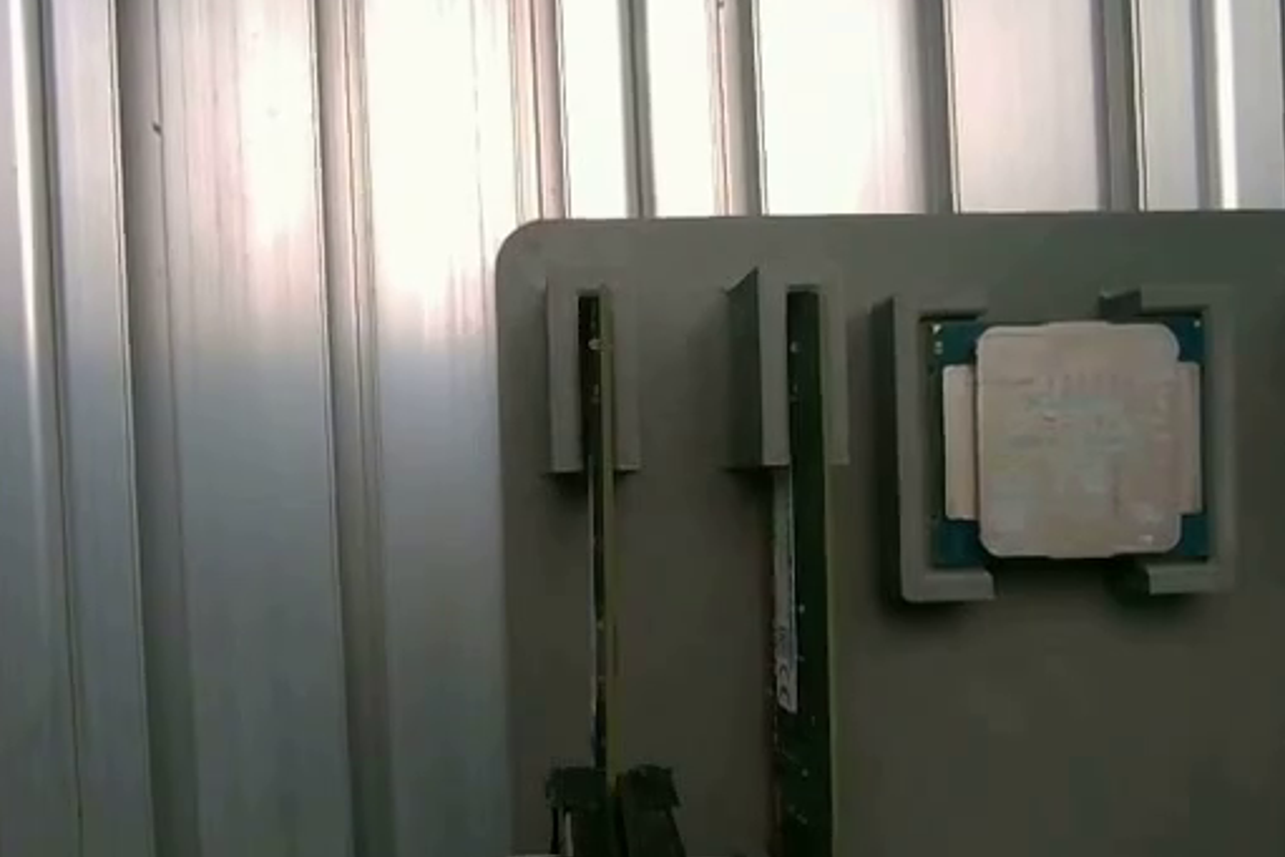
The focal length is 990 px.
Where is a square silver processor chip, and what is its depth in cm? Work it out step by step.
Position in the image: (1077, 436)
Edge pixels: (1086, 322), (1086, 556)
Size in pixels = 556 − 322 = 234 px
Physical size ≈ 4.3 cm
Distance from the camera = focal length × physical size / size in pixels = 990 × 4.3 / 234 = 18.2 cm
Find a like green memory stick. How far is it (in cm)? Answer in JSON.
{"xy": [800, 574], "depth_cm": 17.5}
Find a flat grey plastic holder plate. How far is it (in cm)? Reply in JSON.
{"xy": [697, 627], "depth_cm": 19.2}
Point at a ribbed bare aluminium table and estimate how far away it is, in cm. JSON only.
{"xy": [245, 503], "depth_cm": 19.8}
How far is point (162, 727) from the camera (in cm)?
19.7
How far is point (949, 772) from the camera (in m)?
0.194
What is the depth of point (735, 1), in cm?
20.3
